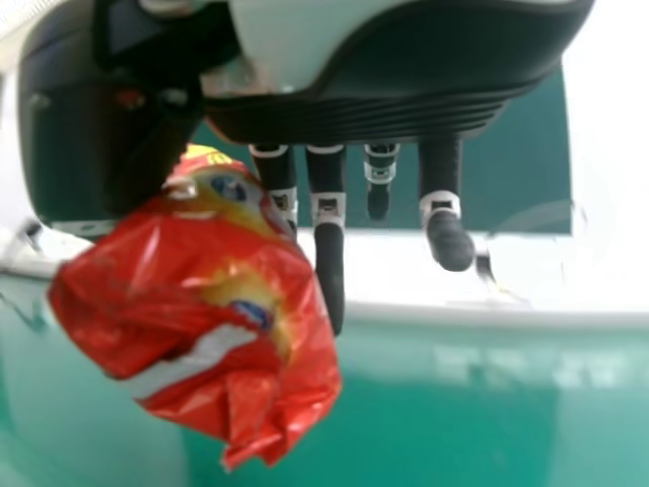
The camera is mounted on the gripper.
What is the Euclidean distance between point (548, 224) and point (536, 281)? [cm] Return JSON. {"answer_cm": 9}
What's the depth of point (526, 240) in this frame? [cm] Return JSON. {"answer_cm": 48}
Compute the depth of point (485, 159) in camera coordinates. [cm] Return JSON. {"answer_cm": 50}
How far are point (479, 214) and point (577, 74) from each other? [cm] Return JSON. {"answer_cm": 26}
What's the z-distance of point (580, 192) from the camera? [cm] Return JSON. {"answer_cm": 47}
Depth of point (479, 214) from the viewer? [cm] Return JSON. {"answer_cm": 51}
